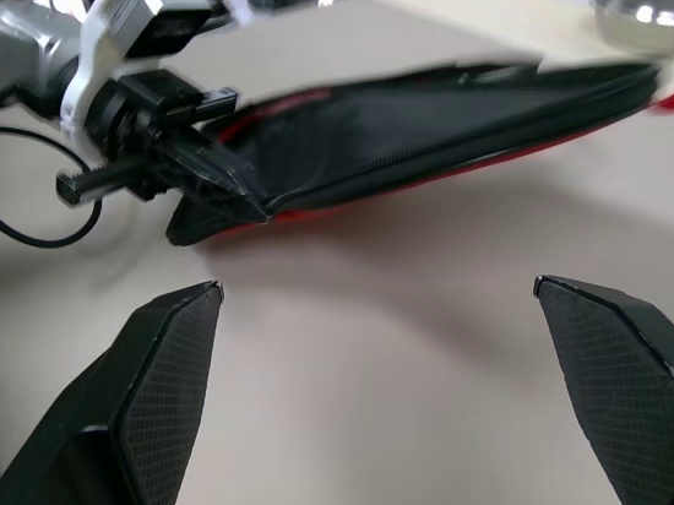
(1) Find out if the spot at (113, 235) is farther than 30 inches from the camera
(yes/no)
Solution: No
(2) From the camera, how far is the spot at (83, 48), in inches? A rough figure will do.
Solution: ~10 inches
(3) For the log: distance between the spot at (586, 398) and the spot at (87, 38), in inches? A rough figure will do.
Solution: ~11 inches
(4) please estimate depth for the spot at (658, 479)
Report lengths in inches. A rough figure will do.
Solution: ~3 inches
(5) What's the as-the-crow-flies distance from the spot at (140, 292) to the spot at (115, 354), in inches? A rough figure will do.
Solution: ~10 inches
